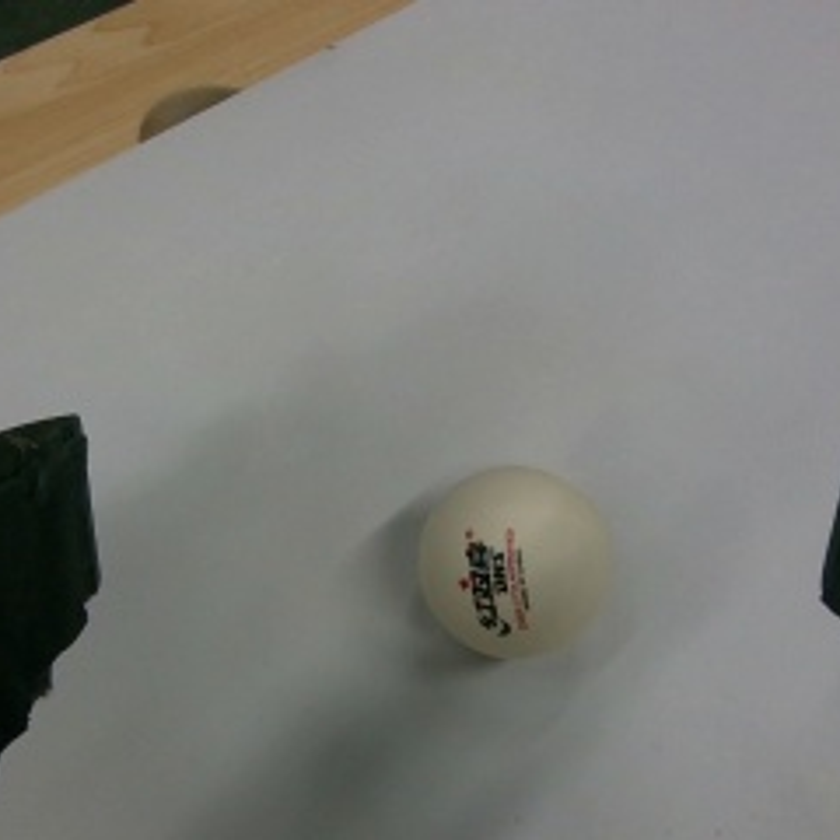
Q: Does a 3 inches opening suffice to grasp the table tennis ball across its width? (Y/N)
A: Y
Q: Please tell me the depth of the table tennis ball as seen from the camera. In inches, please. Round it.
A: 6 inches
